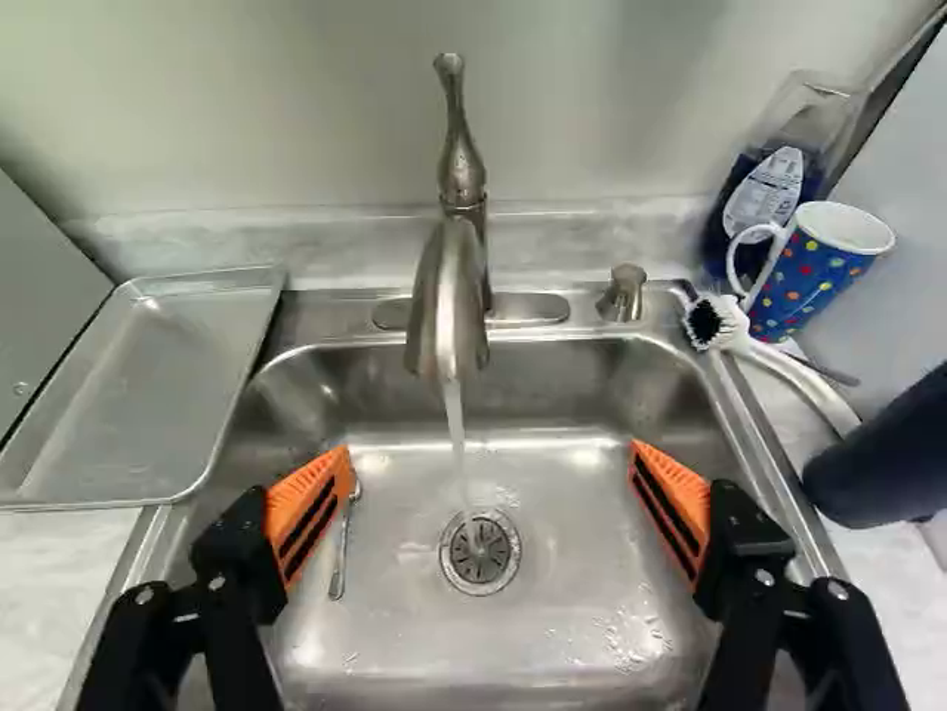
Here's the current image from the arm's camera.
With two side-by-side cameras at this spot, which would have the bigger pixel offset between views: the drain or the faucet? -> the faucet
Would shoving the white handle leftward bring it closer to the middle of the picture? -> yes
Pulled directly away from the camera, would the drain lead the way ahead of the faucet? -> yes
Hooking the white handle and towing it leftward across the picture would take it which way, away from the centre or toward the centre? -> toward the centre
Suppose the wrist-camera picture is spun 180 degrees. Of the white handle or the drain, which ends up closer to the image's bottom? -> the white handle
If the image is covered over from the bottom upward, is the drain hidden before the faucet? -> yes
